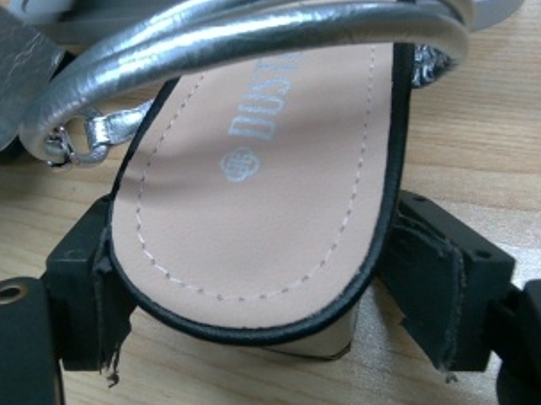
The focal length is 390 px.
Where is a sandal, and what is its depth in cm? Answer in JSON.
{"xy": [255, 187], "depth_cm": 6.9}
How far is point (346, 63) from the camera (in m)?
0.07
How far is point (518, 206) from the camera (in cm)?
10.5
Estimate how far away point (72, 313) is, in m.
0.06
